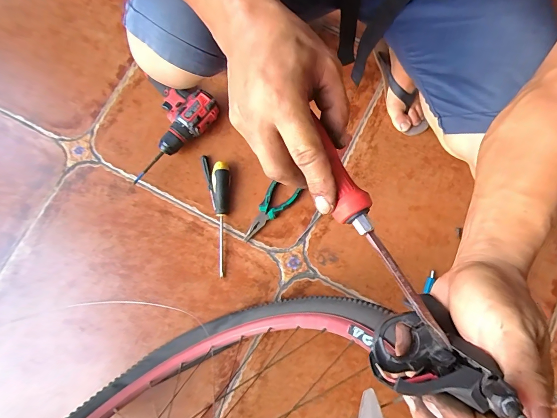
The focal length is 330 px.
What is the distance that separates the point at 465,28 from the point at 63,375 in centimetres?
81.5

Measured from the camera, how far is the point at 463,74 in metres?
0.37

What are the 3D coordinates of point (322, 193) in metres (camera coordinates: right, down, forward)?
(0.029, -0.010, 0.219)

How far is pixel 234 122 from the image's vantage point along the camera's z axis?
24.0cm

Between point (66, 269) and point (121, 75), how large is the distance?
406 millimetres

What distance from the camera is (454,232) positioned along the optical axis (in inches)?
25.48

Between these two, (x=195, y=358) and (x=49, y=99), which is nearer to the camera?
(x=195, y=358)

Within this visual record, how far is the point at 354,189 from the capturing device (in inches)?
8.83

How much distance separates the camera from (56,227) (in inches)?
25.61

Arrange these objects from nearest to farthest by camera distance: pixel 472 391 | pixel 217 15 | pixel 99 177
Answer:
1. pixel 472 391
2. pixel 217 15
3. pixel 99 177

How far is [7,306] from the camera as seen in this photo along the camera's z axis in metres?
0.63

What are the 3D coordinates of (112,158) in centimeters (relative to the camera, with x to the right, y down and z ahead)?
(-33.1, -10.1, 66.8)

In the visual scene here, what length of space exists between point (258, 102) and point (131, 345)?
1.878 feet

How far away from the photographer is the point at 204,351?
0.59 m

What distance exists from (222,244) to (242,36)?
0.47 metres

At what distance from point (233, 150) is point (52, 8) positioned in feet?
1.82

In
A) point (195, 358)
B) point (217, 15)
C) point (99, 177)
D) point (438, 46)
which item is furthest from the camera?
point (99, 177)

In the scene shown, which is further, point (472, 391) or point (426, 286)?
point (426, 286)

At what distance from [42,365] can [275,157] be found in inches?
25.51

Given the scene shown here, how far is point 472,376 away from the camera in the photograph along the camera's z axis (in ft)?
0.57

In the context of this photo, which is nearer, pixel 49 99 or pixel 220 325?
pixel 220 325

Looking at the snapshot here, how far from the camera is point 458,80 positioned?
377mm

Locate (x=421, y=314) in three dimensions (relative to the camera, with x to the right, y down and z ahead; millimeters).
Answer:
(90, 66, 210)
